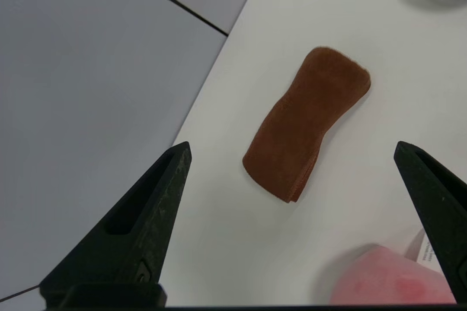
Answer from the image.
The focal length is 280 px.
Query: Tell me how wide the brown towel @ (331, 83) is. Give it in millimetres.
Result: Approximately 60 millimetres
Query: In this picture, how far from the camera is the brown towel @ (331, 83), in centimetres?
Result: Approximately 26.8 centimetres
